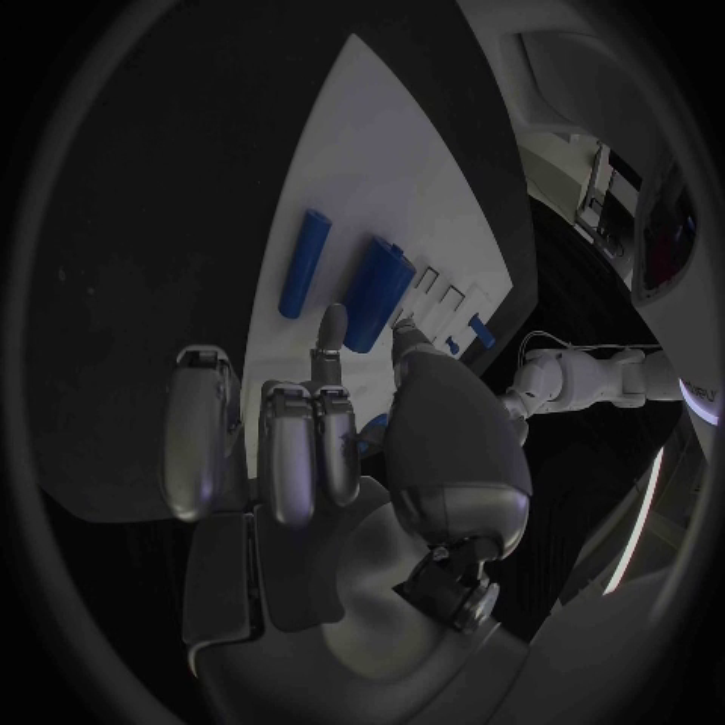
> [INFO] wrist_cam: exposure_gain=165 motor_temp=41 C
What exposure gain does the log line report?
The log line reports an exposure gain of 165.
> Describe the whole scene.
A dark metallic robot hand with several fingers reaches over a pale board lying on a dark table, seen through a wide fisheye lens. Blue cylindrical pieces and a few smaller parts sit on the board. More white robot parts and a bright strip of light can be seen on the right.
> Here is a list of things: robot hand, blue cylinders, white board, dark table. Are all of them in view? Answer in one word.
Yes
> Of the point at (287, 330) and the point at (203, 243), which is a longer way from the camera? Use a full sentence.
Ranking the point at (287, 330) and the point at (203, 243) by depth, the farther comes out as the point at (287, 330).
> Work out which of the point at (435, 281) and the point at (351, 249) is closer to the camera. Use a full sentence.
In the depth comparison of the point at (435, 281) and the point at (351, 249), the closer one is the point at (351, 249).
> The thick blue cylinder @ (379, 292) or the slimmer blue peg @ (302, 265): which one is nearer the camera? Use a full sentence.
From the camera's viewpoint, the closer of the thick blue cylinder @ (379, 292) and the slimmer blue peg @ (302, 265) is the slimmer blue peg.
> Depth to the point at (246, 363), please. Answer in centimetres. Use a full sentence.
The estimated depth of the point at (246, 363) from the camera is 13.9 centimeters.
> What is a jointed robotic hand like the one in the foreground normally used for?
It is normally used for grasping and handling objects.
